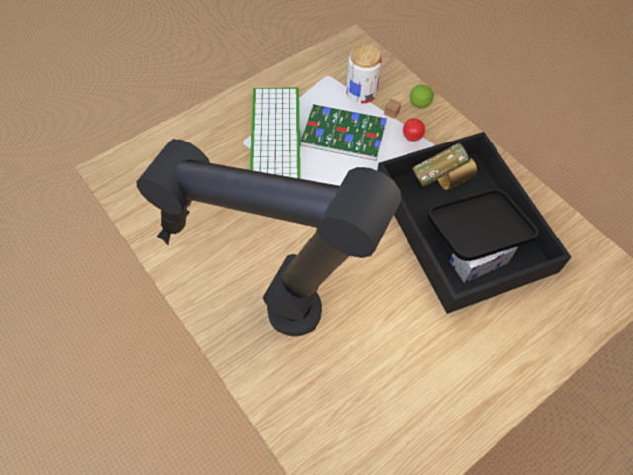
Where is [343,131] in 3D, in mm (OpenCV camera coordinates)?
(74, -289, 1579)

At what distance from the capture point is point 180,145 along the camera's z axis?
104.1 centimetres

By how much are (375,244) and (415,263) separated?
573 mm

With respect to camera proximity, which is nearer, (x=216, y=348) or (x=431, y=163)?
(x=216, y=348)

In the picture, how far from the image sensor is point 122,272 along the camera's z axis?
210.0 centimetres

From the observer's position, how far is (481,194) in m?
1.415

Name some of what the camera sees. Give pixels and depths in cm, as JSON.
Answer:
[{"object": "tray", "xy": [482, 225], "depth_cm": 135.6}, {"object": "jar", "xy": [363, 73], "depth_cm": 155.1}]

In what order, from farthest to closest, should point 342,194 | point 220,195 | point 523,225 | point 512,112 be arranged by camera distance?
point 512,112
point 523,225
point 220,195
point 342,194

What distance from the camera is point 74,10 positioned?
2839 mm

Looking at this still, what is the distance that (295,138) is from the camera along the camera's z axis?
1563mm

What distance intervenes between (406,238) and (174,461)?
1003 millimetres

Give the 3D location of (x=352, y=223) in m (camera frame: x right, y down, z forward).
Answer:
(0.051, -0.020, 0.814)

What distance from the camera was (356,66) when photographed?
1.547m

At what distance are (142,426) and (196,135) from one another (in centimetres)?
92.6

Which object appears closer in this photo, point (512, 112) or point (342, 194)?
point (342, 194)

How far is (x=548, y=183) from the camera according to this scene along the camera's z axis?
7.668ft

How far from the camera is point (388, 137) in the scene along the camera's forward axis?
1.591 meters

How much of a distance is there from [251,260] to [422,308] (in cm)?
41.5
